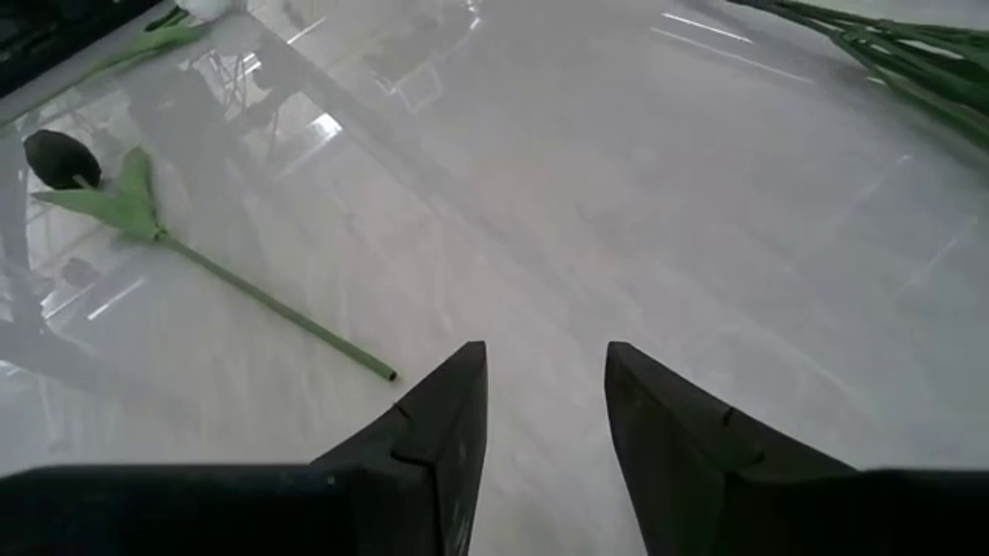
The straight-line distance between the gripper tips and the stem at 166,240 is 25.3 cm.
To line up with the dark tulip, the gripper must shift left.
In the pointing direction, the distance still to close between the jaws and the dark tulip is 21.9 cm.
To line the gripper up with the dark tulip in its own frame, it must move 2.0 cm up.
